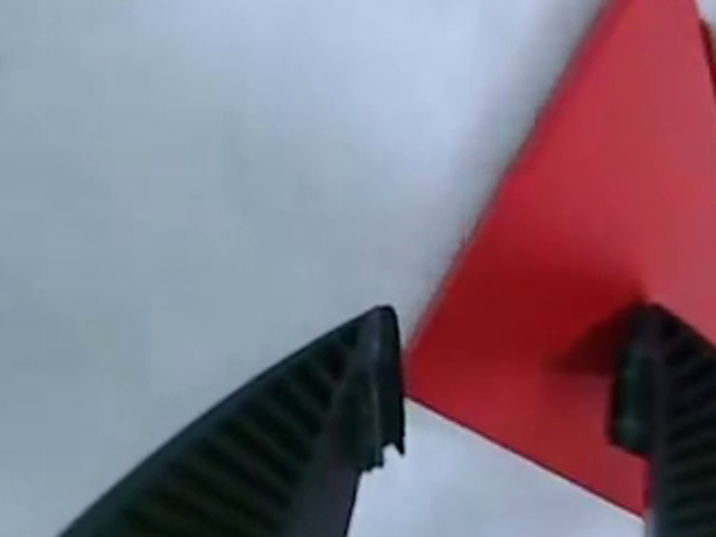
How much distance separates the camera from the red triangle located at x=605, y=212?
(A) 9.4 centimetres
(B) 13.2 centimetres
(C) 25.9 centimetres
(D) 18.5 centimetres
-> (B) 13.2 centimetres
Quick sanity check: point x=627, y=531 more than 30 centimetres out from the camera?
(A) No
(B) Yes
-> (A) No
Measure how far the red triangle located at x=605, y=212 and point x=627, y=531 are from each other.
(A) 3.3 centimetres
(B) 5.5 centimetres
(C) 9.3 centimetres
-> (B) 5.5 centimetres
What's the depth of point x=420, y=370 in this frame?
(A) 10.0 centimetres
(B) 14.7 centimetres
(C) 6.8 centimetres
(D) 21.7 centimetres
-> (B) 14.7 centimetres
